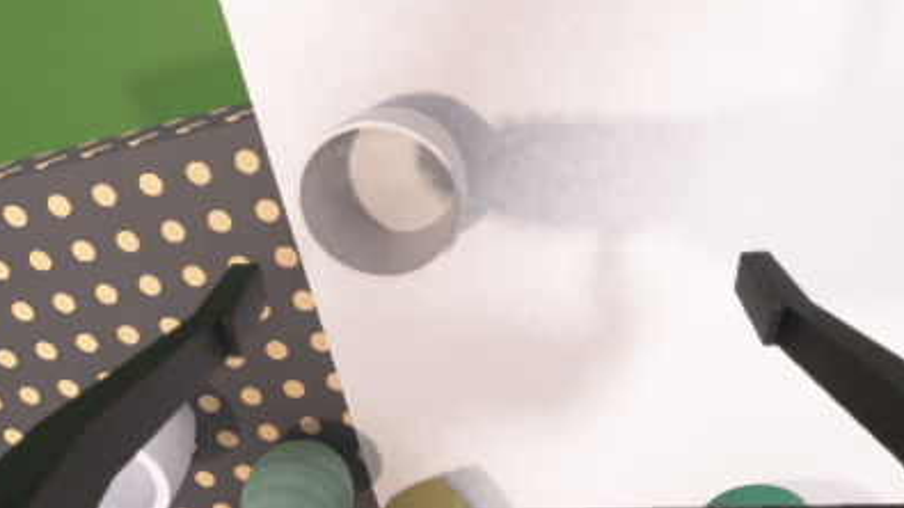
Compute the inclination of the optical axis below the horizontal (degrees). 62°
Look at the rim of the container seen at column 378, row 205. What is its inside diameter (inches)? 1.9in
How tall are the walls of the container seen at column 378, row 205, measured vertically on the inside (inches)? 1.1in
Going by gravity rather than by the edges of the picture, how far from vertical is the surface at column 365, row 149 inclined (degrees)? 90°
